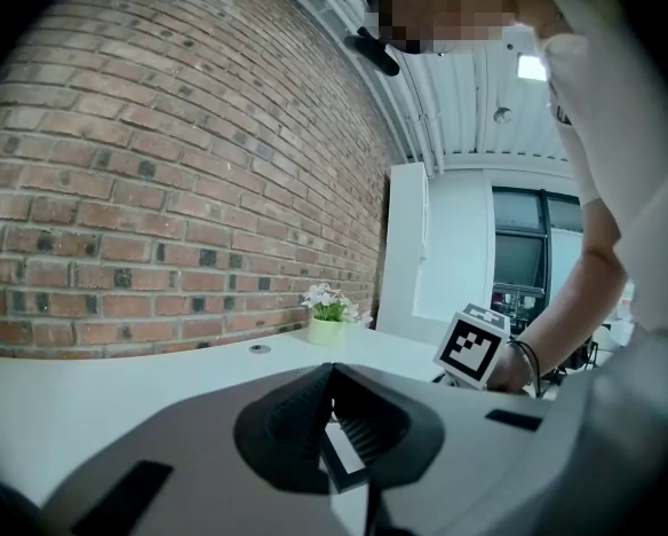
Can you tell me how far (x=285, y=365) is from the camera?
0.350 meters

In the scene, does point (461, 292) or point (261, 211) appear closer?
point (261, 211)

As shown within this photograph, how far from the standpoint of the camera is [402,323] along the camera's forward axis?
44.78 inches

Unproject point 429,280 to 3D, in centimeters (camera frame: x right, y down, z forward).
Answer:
(122.3, 14.3, 205.3)

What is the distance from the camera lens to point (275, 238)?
1.761 feet

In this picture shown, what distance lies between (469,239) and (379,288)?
1.543 meters

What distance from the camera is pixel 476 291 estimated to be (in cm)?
179.1

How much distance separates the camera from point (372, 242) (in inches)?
47.01

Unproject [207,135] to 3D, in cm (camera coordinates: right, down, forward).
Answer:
(-31.5, -34.3, 31.8)

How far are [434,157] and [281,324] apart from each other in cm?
252.1

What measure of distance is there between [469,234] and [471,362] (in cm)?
243.8

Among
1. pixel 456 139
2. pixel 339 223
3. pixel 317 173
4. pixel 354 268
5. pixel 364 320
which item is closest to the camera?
pixel 364 320

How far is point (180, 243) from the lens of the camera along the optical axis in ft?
1.019

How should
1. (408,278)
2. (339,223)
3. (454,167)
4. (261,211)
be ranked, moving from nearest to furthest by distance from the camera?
1. (261,211)
2. (339,223)
3. (408,278)
4. (454,167)

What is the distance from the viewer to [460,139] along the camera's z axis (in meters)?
1.709

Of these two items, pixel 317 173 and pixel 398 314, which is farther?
pixel 398 314

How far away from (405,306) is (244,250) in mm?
1069

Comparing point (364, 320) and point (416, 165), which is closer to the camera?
point (364, 320)

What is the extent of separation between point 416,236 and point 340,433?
1219 mm

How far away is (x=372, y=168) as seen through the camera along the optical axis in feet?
3.703

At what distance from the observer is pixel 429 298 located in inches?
79.66

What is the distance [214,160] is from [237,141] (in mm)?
97

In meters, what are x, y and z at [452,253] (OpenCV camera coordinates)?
(1.509, -0.198, 1.970)
